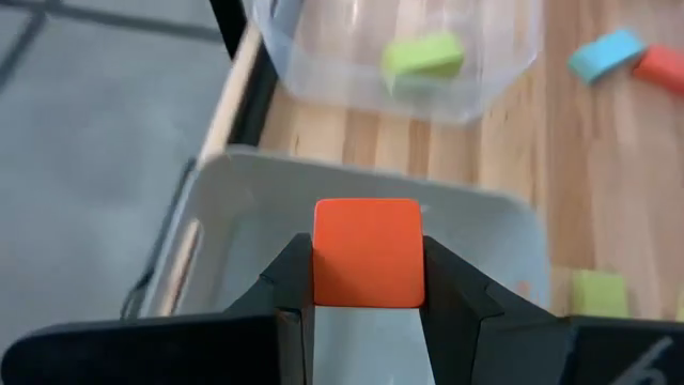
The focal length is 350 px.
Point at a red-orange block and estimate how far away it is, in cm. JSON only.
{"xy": [367, 228], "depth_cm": 9.6}
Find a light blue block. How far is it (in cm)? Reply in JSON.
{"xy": [604, 54], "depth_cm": 31.0}
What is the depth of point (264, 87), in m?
0.295
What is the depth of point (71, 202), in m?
1.139
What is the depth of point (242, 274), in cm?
24.4
